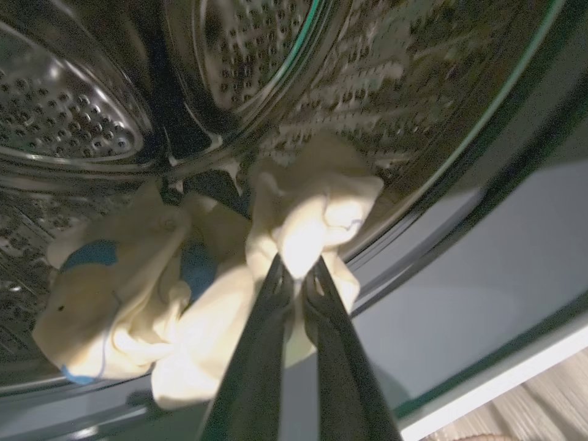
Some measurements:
1. I want to know how far the spot at pixel column 421, row 218 is from the camera. [inches]
Approximately 5.5 in.
2. distance camera the spot at pixel column 391, row 375
[inches]
It's 5.6 in away.
3. For this image, determine the depth of the spot at pixel column 410, row 263. [inches]
It's 5.7 in away.
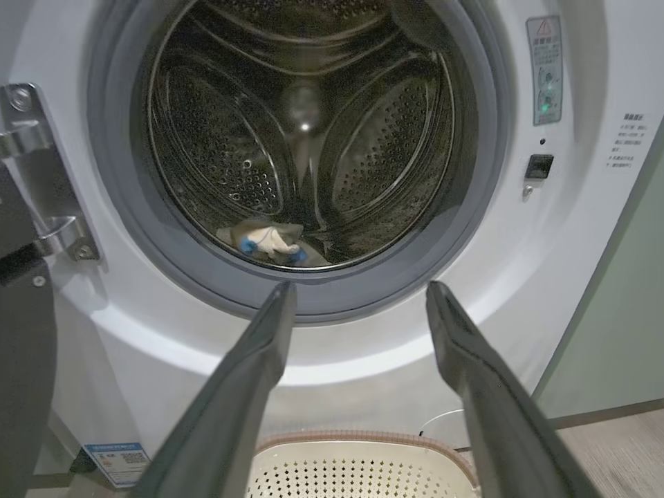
4. I want to know how far the crumpled pale-yellow garment at column 263, row 240 is from the camera. [inches]
Approximately 15.7 in.
5. distance camera the spot at pixel column 640, row 421
[inches]
It's 22.9 in away.
6. For this image, determine the depth of the spot at pixel column 658, row 104. [inches]
It's 9.6 in away.
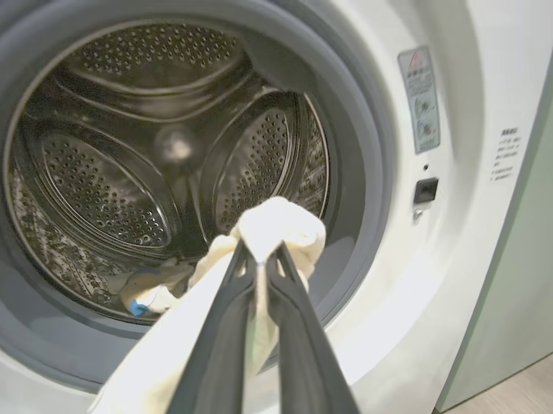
7. I want to know how far the spot at pixel column 408, row 188 is from the camera. [inches]
Approximately 9.8 in.
8. distance camera the spot at pixel column 102, row 321
[inches]
It's 10.9 in away.
9. For this image, determine the depth of the spot at pixel column 345, row 293. [inches]
It's 10.9 in away.
